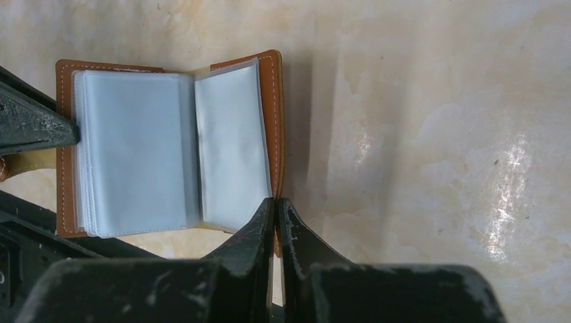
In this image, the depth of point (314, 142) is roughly 16.0 cm.
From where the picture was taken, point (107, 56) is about 22.2 cm away.
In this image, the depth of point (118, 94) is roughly 16.9 cm.
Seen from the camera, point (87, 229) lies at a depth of 16.8 cm.
